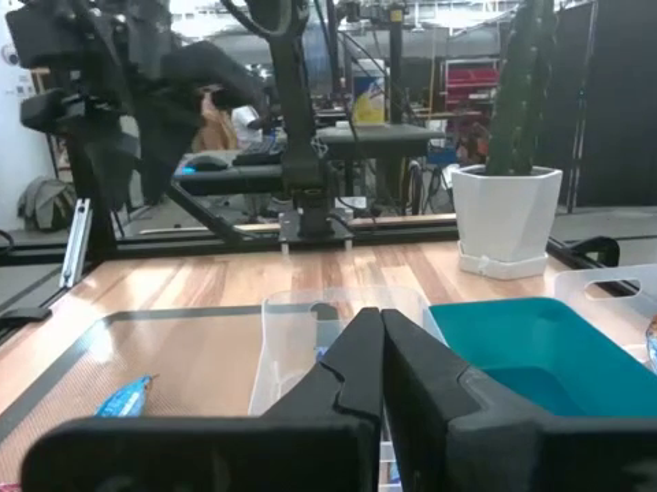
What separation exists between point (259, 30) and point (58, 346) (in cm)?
46.2

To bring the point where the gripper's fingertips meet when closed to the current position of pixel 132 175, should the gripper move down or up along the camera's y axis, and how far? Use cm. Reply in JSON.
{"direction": "up", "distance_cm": 7.4}

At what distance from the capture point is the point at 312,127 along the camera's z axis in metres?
0.680

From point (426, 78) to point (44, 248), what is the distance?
2.985 m

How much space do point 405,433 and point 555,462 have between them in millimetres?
47

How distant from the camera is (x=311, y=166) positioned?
0.695m

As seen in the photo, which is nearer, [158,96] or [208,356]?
[158,96]

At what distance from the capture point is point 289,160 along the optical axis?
693 mm

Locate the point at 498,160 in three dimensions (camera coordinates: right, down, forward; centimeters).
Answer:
(23.2, -11.7, 60.3)

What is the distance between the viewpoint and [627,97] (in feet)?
10.636

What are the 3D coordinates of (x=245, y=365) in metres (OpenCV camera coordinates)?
(-0.081, 0.117, 0.435)

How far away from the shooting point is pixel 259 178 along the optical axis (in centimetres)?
71.9

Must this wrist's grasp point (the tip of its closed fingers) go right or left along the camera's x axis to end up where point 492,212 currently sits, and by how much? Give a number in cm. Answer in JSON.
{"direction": "right", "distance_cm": 20.7}

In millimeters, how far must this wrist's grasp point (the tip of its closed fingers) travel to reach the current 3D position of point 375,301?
437

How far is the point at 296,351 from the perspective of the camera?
1.489 ft

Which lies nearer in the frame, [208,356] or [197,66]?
[197,66]

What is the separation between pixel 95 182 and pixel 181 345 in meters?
0.368

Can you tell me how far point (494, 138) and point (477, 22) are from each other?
296.2 cm

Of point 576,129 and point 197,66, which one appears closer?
point 197,66

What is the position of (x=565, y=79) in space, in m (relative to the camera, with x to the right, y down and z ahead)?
(1.763, -1.235, 3.262)

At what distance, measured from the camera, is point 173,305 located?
57.7 centimetres

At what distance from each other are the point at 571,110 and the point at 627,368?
3.590 meters

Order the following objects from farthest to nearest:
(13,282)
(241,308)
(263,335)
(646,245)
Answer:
1. (646,245)
2. (13,282)
3. (241,308)
4. (263,335)

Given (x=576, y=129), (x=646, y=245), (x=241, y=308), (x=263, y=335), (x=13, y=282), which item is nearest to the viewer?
(x=263, y=335)

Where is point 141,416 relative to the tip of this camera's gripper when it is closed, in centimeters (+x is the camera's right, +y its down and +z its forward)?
(-15.5, 11.1, 23.1)

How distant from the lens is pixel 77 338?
0.506 metres

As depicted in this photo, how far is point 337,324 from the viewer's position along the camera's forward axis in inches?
19.60
